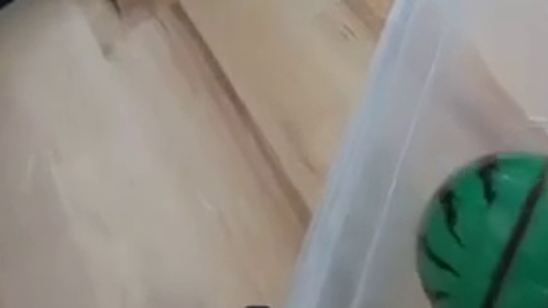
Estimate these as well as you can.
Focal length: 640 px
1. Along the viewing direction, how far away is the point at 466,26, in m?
0.27
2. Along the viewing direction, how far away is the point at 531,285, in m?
0.16
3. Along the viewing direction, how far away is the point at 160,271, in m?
0.27
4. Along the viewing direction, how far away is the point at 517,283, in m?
0.16
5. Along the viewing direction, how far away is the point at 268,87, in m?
0.30
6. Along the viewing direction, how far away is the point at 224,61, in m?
0.32
